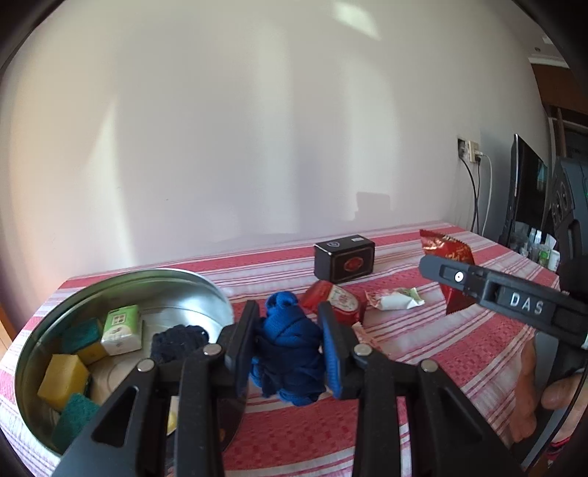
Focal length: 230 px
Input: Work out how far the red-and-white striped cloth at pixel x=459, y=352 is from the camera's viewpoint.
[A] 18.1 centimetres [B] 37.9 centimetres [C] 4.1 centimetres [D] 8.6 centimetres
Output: A
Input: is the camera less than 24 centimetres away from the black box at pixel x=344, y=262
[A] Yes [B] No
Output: B
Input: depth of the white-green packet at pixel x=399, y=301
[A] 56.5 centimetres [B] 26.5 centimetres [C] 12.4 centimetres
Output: B
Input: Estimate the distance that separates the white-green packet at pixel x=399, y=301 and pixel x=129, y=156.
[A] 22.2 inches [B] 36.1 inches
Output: A
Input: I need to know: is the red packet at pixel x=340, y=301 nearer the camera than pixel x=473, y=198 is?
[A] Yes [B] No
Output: A
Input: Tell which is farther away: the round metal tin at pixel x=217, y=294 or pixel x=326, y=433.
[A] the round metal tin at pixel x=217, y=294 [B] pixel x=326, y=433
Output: A
